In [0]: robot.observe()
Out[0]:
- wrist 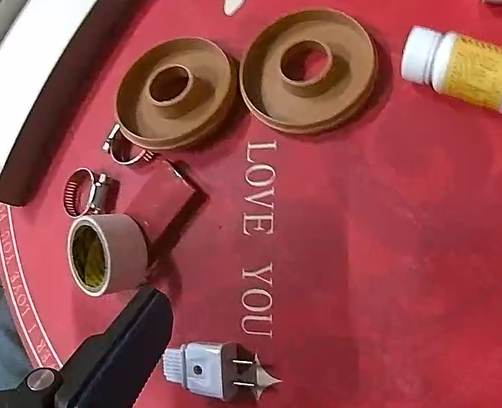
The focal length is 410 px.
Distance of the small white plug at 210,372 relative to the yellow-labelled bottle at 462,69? About 20.8 cm.
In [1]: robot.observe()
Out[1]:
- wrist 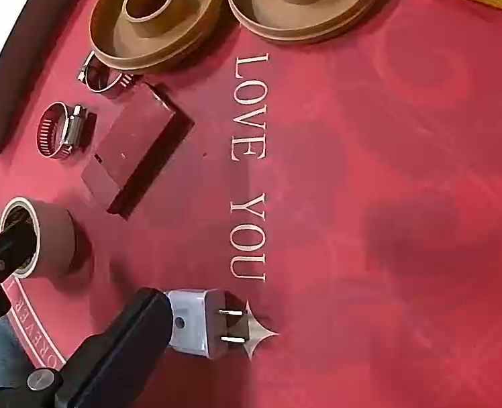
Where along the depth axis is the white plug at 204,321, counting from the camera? About 18.3 cm.
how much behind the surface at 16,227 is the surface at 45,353 About 6.2 cm.
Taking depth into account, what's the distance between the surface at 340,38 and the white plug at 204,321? About 15.0 cm.
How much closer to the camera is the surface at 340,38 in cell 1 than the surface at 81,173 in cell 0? 10.2 cm.
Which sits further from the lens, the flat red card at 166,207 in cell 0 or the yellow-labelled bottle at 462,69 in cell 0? The flat red card.
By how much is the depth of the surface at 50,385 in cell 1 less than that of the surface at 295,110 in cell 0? 16.2 cm.
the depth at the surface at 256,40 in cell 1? About 20.6 cm.
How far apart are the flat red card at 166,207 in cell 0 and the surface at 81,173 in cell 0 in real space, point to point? About 8.8 cm.
